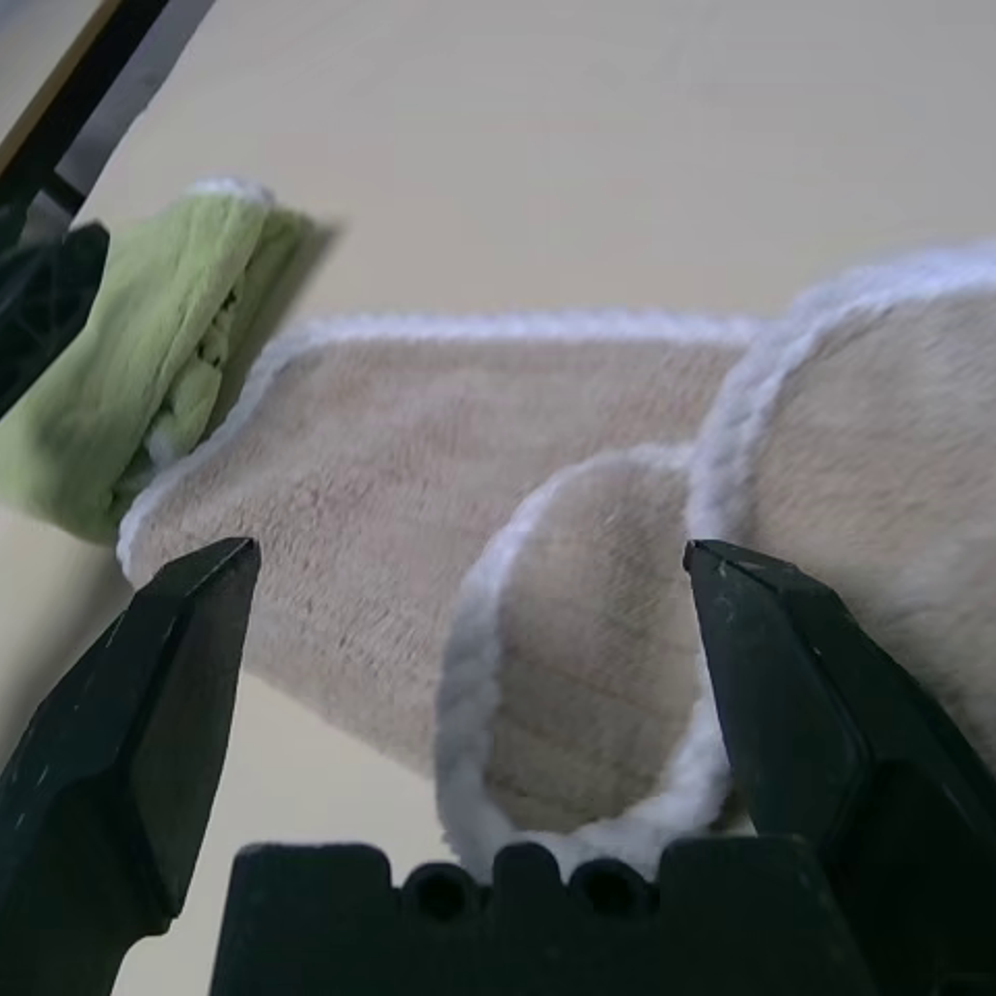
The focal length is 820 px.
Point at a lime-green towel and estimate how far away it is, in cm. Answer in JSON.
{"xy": [125, 403], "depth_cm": 29.8}
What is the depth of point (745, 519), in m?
0.15
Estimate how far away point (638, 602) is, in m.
0.15
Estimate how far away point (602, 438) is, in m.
0.19
